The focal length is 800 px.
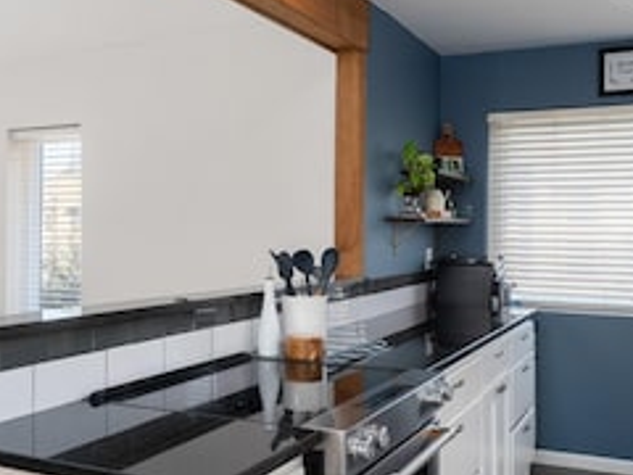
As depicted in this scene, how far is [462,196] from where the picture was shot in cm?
479

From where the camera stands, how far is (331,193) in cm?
403

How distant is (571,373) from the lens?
4.63 meters

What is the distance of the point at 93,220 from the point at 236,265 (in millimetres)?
1043

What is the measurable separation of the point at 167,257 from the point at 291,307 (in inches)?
87.4

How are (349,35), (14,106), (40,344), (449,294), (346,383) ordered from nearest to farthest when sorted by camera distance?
(40,344) < (346,383) < (349,35) < (449,294) < (14,106)

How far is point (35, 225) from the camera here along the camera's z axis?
530cm

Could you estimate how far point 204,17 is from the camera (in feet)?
14.3

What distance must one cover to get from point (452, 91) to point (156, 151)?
5.91ft

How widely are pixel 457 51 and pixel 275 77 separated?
47.0 inches

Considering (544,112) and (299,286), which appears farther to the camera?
(544,112)

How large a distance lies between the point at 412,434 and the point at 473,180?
2.87m

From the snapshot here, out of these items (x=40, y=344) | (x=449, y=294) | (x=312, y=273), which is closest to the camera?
(x=40, y=344)

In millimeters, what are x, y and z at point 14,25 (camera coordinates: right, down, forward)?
(-1826, -1278, 4700)

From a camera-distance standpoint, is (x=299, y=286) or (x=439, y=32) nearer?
(x=299, y=286)

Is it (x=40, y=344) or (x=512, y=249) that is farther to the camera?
(x=512, y=249)

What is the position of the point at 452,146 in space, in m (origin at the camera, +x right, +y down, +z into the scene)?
(0.75, -0.51, 4.54)

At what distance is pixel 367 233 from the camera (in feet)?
12.1

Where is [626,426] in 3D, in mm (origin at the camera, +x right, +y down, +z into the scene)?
(1699, 1042, 4508)

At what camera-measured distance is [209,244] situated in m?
4.43

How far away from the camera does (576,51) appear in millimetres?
4579

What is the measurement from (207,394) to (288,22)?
5.52ft

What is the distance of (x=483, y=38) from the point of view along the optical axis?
14.5 feet
